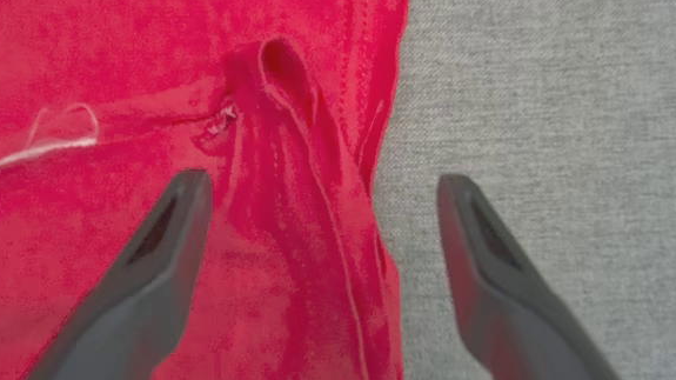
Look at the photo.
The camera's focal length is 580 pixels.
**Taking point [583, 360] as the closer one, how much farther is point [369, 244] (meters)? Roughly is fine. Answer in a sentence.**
Point [369, 244] is more remote from the camera than point [583, 360] by 0.06 m.

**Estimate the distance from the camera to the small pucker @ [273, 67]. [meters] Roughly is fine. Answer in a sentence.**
The small pucker @ [273, 67] has a depth from the camera of 0.14 m.

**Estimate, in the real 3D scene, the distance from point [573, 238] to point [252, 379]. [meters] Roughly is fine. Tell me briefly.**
The distance separating point [573, 238] and point [252, 379] is roughly 0.08 m.

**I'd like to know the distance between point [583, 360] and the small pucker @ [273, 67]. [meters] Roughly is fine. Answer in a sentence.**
The vector from point [583, 360] to the small pucker @ [273, 67] has a length of 0.09 m.

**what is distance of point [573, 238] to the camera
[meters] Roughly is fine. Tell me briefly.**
Measured from the camera, point [573, 238] is 0.14 m away.

